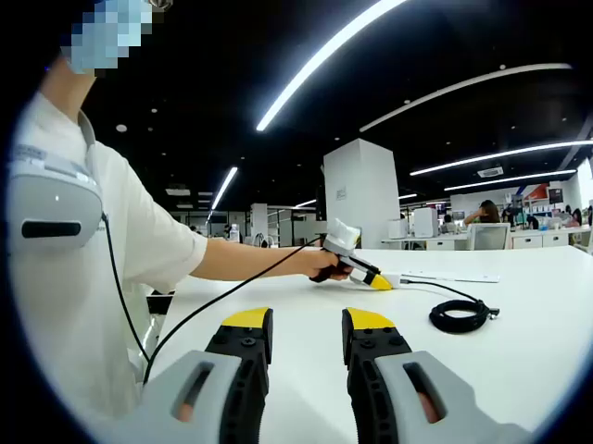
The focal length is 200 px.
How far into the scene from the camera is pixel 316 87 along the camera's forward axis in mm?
2153

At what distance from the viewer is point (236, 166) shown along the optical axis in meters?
4.387

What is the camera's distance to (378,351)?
0.065 m

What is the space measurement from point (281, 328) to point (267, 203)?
5.392 m

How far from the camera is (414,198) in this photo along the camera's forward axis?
504.6 centimetres

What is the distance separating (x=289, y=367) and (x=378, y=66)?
2697 mm

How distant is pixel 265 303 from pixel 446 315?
31.4 cm

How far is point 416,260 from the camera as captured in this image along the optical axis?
2.335 feet

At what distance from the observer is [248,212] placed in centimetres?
546.3

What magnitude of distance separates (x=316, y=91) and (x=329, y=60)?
58.4cm

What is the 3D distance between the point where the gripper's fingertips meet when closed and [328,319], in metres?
0.173

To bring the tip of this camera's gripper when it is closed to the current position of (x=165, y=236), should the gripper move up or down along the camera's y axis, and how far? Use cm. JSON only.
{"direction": "up", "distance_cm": 3.8}

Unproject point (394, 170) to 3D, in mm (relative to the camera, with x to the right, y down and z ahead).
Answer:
(1793, -1119, 3613)

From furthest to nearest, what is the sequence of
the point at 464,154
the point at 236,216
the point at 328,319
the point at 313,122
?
the point at 236,216
the point at 464,154
the point at 313,122
the point at 328,319

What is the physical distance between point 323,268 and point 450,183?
6.018m

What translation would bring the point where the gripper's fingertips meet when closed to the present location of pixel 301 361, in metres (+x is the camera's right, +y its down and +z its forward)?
(-0.016, 0.086, 0.040)

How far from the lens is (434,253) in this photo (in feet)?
2.741

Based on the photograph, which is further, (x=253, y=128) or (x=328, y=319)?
(x=253, y=128)

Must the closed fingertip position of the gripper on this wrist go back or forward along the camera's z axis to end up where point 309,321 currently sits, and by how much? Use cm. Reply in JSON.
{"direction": "forward", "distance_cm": 14.2}

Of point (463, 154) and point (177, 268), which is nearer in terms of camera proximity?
point (177, 268)

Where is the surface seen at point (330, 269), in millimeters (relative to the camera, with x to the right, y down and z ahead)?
(58, 108, 465)

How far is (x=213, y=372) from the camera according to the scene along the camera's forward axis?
4.9cm

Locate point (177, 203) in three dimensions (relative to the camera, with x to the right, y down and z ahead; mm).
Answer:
(-4016, -666, 5123)

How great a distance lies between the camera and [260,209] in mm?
5142

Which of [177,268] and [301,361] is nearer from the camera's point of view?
[301,361]

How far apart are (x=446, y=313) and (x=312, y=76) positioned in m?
2.664

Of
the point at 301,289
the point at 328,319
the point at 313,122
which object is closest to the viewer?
the point at 328,319
